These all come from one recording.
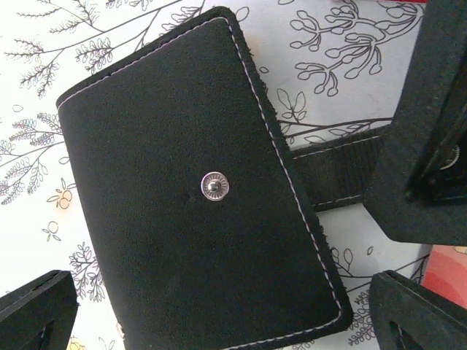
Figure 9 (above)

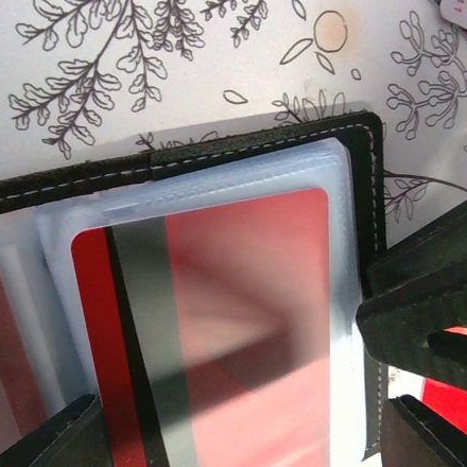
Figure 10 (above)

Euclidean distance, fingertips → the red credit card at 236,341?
1.7 cm
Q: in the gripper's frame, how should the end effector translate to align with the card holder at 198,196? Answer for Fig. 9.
0.8 cm left and 2.2 cm up
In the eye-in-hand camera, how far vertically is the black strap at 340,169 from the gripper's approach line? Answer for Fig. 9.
3.1 cm up
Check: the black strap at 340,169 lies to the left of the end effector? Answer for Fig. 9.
No
